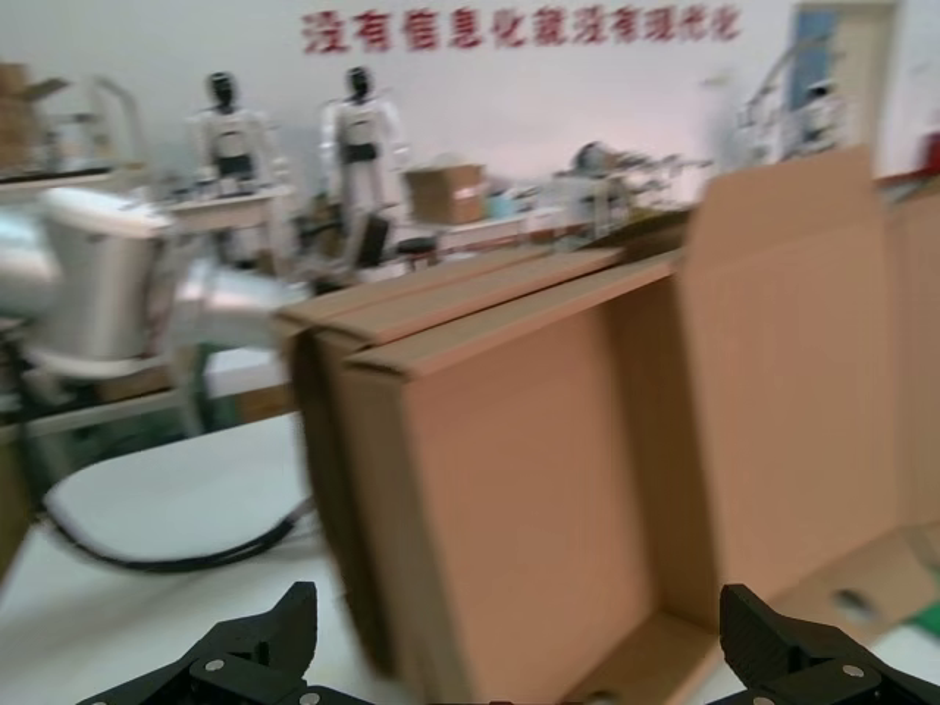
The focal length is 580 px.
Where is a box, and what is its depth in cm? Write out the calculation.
Position in the image: (448, 197)
Endpoints: (444, 168), (449, 224)
Size in the image = √((449 - 444)² + (224 - 168)²) = 56 px
True size ≈ 27.2 cm
Distance from the camera = focal length · true size / size in the image = 580 · 27.2 / 56 = 281.7 cm
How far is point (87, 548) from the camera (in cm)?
44.1
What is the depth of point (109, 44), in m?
3.399
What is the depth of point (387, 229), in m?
0.464
